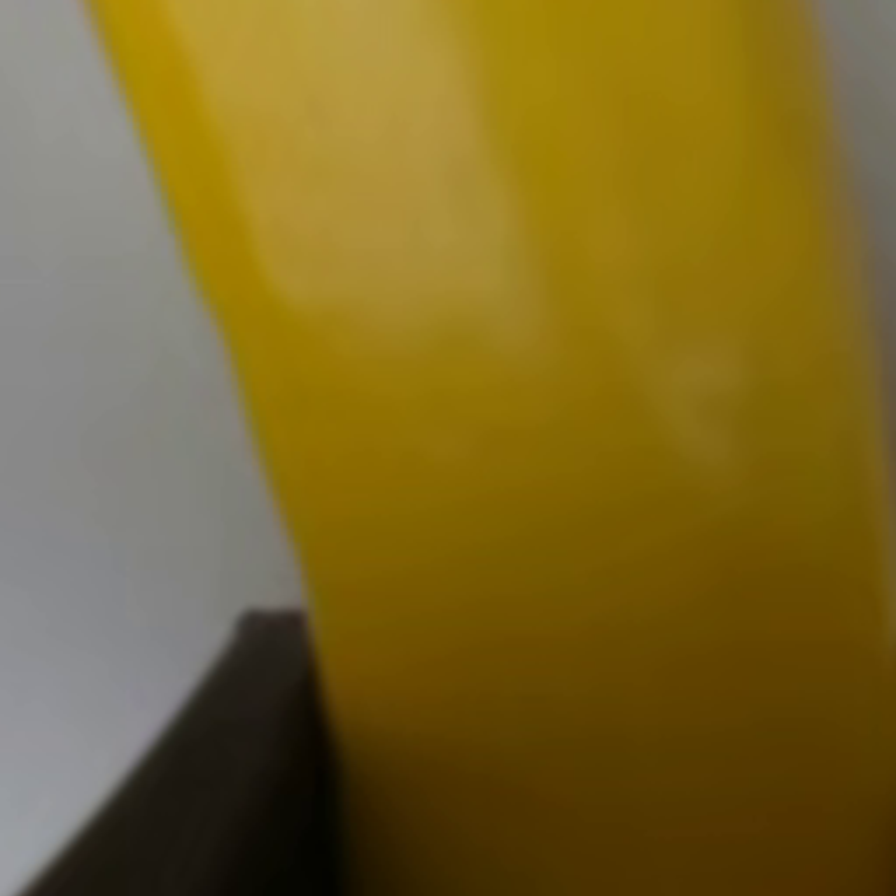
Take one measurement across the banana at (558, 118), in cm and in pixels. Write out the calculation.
Real size ≈ 3.0 cm
Opposite edges: (179, 238), (813, 39)
Size in pixels = √((813 - 179)² + (238 - 39)²) = 664 px
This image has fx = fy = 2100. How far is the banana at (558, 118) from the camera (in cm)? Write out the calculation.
Distance from the camera = focal length × real size / size in pixels = 2100 × 3.0 / 664 = 9.5 cm
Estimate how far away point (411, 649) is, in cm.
9.5
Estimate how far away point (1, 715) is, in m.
0.136
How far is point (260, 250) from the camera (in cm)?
9.1
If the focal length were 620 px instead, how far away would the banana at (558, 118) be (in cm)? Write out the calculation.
Distance from the camera = focal length × real size / size in pixels = 620 × 3.0 / 664 = 2.8 cm
